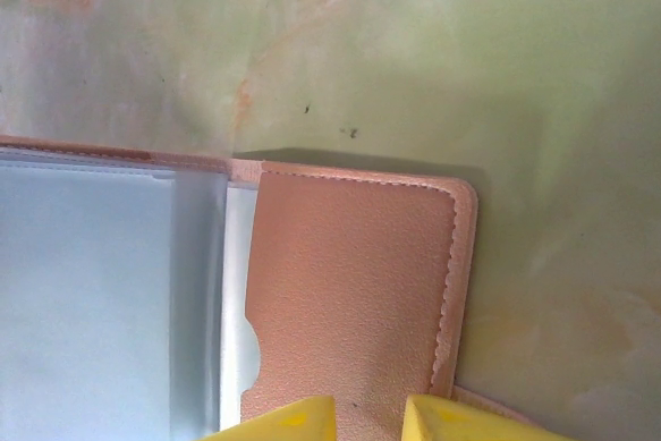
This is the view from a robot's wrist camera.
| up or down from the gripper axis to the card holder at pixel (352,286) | Up. |
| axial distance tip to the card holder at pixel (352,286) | 18 millimetres. |
